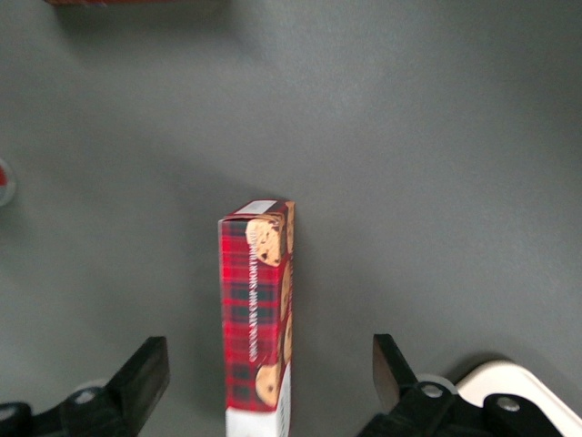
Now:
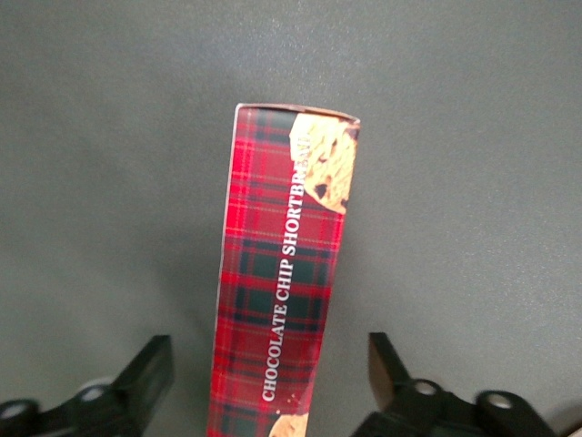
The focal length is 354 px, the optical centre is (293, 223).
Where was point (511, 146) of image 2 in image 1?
[402, 193]
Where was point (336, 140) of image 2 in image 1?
[268, 232]
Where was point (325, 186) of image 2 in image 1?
[266, 254]
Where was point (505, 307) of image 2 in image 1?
[415, 293]
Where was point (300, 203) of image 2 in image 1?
[255, 263]
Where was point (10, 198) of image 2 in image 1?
[109, 257]
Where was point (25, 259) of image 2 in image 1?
[121, 290]
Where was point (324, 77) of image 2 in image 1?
[280, 167]
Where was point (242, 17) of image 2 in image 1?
[227, 139]
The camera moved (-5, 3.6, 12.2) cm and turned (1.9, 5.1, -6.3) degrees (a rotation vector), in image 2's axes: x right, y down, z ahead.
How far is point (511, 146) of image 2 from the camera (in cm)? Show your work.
Same point in image 1: (402, 193)
Lens distortion: small
With the camera's turn undone = (402, 193) rotated by (-1.9, -5.1, 6.3) degrees = (370, 215)
Parallax in x = 370 - 511 = -141 px
Pixels from centre = 370 - 293 = 77 px
Depth = (focal length * move right - pixels from centre * move ahead) / parallax = (354 * (-5) - 77 * 12.2) / (-141) = (-1770 - 939.4) / (-141) = -2709.4 / (-141) = 19.2 cm
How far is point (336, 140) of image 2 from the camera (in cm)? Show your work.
Same point in image 1: (268, 232)
Lens distortion: small
With the camera's turn undone = (268, 232) rotated by (-1.9, -5.1, 6.3) degrees = (235, 239)
Parallax in x = 235 - 336 = -101 px
Pixels from centre = 235 - 293 = -58 px
Depth = (focal length * move right - pixels from centre * move ahead) / parallax = (354 * (-5) - (-58) * 12.2) / (-101) = (-1770 - (-707.6)) / (-101) = -1062.4 / (-101) = 10.5 cm
